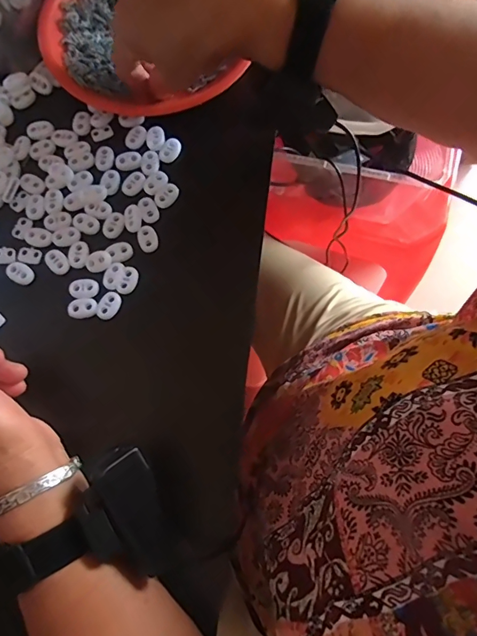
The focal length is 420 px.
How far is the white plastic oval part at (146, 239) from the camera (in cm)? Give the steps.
Opposite edges: (147, 225), (147, 253)
Physical span ≈ 2.2 cm
Apparent span = 253 − 225 = 28 px
Distance from the camera = focal length × physical span / apparent span = 420 × 2.2 / 28 = 33.0 cm
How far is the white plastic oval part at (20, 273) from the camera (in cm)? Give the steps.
Opposite edges: (6, 273), (34, 273)
Physical span ≈ 2.3 cm
Apparent span = 34 − 6 = 28 px
Distance from the camera = focal length × physical span / apparent span = 420 × 2.3 / 28 = 34.5 cm
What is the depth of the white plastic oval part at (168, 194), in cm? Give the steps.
Opposite edges: (157, 206), (177, 186)
Physical span ≈ 2.3 cm
Apparent span = √((177 − 157)² + (206 − 186)²) = 28 px
Distance from the camera = focal length × physical span / apparent span = 420 × 2.3 / 28 = 34.5 cm
